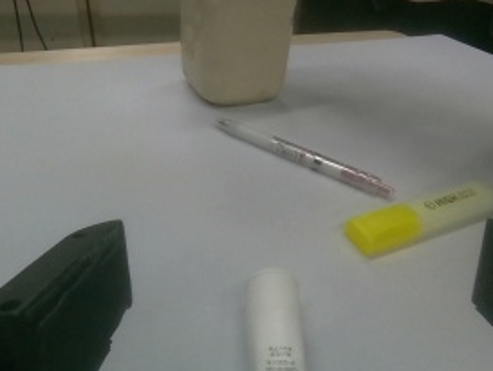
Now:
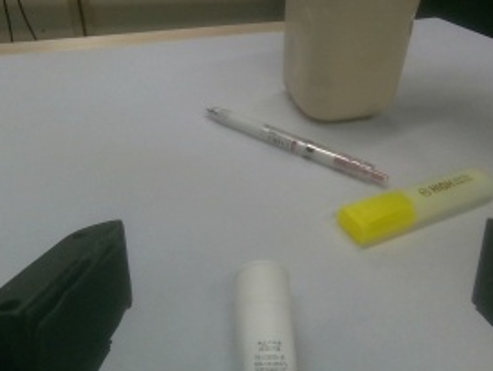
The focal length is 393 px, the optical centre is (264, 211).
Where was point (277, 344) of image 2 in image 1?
[287, 350]
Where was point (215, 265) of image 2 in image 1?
[226, 272]
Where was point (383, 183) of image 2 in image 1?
[389, 196]
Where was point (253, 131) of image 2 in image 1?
[262, 142]
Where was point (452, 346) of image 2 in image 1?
[456, 356]
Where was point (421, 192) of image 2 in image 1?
[427, 205]
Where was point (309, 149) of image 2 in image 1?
[317, 161]
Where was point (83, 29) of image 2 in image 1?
[92, 39]
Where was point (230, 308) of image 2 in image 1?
[240, 315]
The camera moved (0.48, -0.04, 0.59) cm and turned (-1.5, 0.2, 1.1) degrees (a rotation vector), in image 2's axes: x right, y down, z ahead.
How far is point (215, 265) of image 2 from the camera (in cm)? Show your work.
Match in image 1: (226, 272)
Lens distortion: small
Corrected for the turn = (226, 272) rotated by (1.5, -0.2, -1.1) degrees = (226, 262)
Parallax in x = 226 - 215 = 11 px
Pixels from centre = 226 - 264 = -38 px
Depth = (focal length * move right - pixels from centre * move ahead) / parallax = (393 * 0.48 - (-38) * 0.59) / 11 = (188.64 - (-22.42)) / 11 = 211.06 / 11 = 19.2 cm
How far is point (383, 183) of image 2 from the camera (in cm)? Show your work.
Match in image 1: (389, 196)
Lens distortion: small
Corrected for the turn = (389, 196) rotated by (1.5, -0.2, -1.1) degrees = (387, 183)
Parallax in x = 387 - 383 = 4 px, too small to triangulate
Estimated depth ~ 26.6 cm
